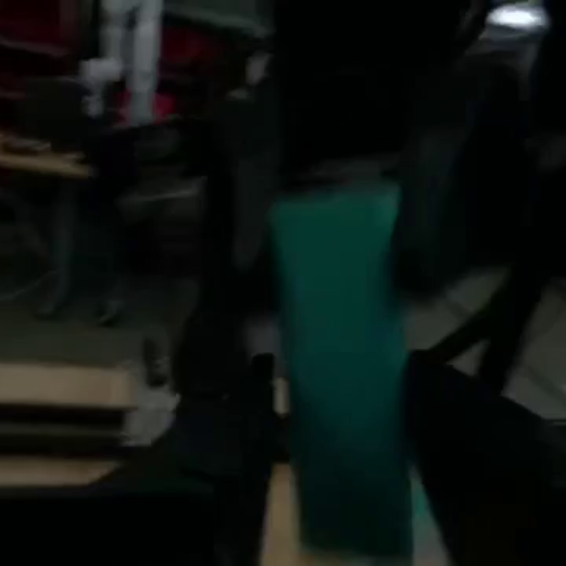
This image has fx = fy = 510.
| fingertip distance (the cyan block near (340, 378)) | 0.011 meters |
